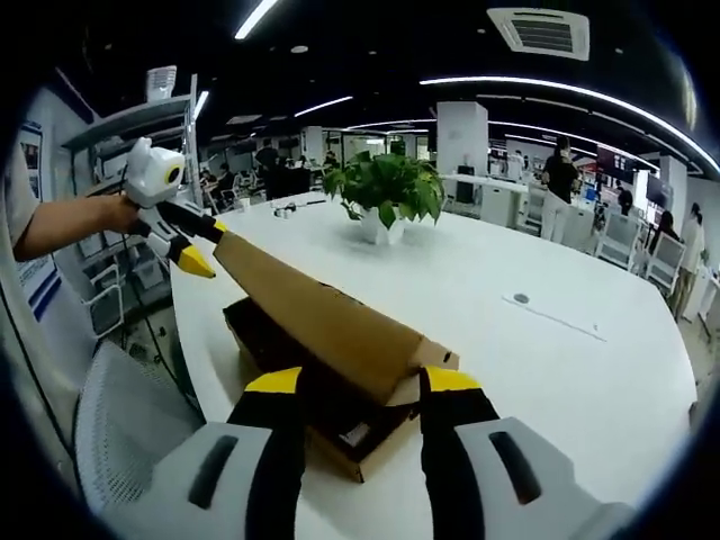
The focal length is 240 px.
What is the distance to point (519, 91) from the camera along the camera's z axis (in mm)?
2905

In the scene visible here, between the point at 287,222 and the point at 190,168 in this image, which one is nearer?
the point at 287,222

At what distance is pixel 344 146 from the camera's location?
5620 mm

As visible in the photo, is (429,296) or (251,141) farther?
(251,141)

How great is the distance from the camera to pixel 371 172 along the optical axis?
592mm

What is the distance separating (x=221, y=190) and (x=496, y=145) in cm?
707.0

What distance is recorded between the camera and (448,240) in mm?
779

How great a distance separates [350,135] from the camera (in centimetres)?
554.6

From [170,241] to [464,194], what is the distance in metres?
5.145

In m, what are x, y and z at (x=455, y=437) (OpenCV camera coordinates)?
(0.027, 0.050, 0.052)

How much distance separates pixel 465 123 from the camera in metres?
4.396

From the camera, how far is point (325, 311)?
13.4 cm

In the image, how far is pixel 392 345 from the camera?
10.7 cm

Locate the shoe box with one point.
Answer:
(336, 433)

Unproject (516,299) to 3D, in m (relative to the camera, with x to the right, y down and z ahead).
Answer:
(0.352, 0.077, 0.451)

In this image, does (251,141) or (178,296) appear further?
(251,141)

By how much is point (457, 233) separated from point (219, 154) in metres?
6.553

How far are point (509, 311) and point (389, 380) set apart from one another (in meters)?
0.437

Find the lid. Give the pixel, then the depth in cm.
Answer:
(325, 321), 13.0 cm
